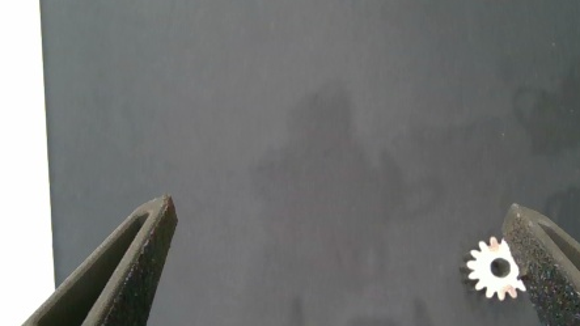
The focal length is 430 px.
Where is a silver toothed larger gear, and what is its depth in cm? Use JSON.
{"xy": [492, 267], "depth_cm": 36.5}
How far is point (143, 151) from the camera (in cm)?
43.4
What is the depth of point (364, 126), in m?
0.407
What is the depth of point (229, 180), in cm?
41.6
